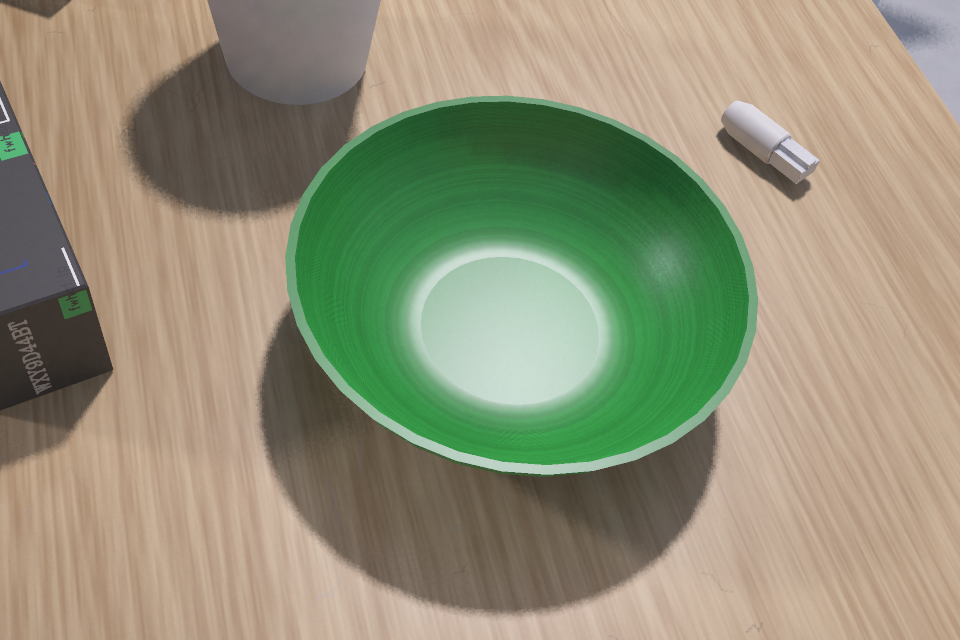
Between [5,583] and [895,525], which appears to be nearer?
[5,583]

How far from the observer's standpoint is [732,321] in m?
0.36

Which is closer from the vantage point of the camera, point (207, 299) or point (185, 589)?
point (185, 589)

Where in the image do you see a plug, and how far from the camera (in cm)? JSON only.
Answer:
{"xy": [768, 141], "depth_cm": 43.8}

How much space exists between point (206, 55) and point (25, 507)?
20.5cm

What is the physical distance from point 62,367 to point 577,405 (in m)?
0.17

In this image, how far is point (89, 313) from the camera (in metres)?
0.33

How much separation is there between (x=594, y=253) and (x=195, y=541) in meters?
0.17

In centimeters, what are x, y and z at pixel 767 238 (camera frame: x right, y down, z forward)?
(11.1, -3.1, 42.5)

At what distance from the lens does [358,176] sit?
37.9 centimetres

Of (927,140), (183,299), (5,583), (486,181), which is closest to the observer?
(5,583)

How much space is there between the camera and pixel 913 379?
39.4 centimetres

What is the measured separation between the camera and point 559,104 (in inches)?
15.62

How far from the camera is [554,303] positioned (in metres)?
0.39

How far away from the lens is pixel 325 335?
0.34m

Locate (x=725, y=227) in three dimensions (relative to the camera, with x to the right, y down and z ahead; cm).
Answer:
(8.3, -3.1, 37.2)

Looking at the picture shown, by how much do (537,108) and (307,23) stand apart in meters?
0.09

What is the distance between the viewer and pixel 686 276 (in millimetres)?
383
